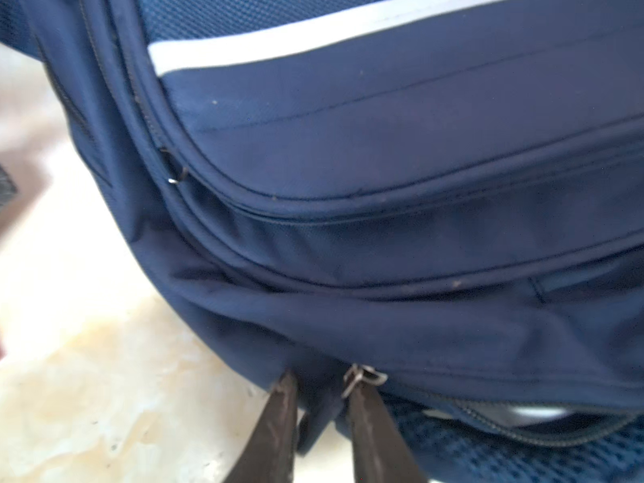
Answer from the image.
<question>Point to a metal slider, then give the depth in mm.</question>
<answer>(364, 376), 85 mm</answer>
